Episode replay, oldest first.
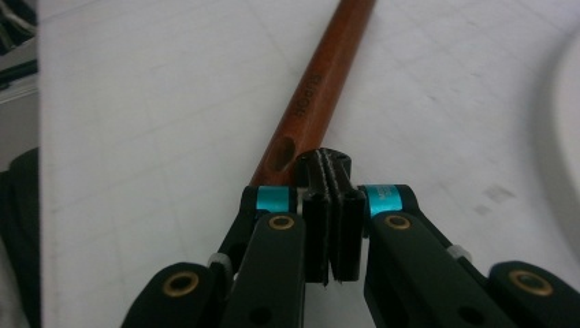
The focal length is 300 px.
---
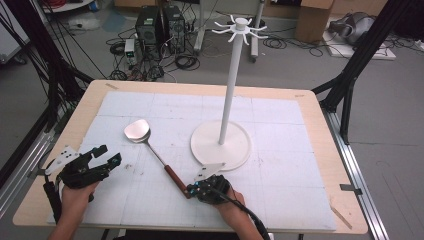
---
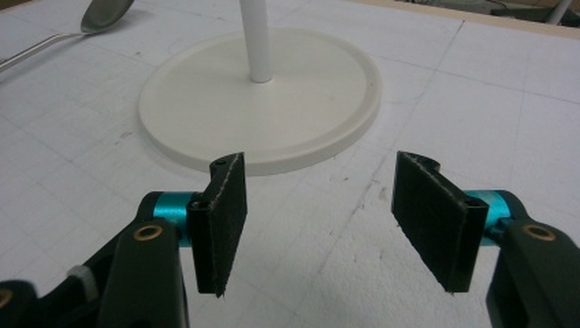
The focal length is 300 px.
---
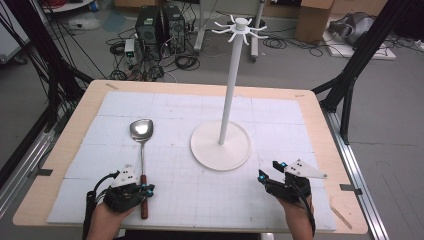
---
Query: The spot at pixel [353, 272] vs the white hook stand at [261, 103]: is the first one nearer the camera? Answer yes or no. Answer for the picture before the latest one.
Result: Yes.
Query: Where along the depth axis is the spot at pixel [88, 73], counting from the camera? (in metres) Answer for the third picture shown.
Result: 0.303 m.
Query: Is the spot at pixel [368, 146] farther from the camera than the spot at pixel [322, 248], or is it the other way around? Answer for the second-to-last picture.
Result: The spot at pixel [368, 146].
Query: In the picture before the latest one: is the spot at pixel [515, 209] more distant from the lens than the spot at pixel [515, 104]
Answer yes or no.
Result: No.
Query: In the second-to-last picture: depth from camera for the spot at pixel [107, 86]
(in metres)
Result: 0.284 m.
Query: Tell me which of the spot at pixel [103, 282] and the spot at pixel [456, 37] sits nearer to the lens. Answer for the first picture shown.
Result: The spot at pixel [103, 282].
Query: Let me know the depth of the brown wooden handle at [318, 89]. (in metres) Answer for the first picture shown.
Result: 0.106 m.
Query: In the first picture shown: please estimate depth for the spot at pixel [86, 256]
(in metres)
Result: 0.110 m.
